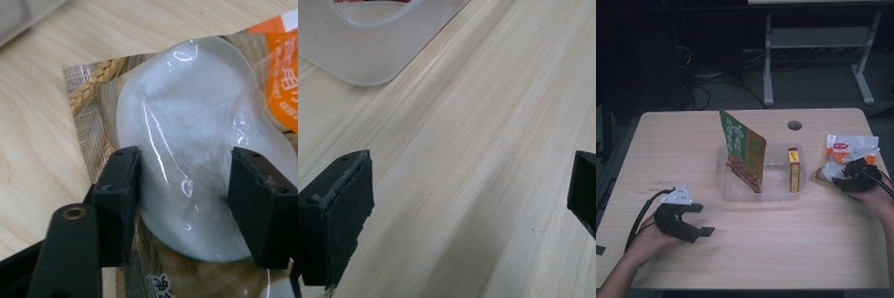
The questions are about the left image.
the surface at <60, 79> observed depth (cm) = 15
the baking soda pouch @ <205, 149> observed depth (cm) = 9
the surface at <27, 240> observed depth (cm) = 12
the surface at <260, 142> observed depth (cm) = 10
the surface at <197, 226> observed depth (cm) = 8
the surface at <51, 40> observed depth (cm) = 16
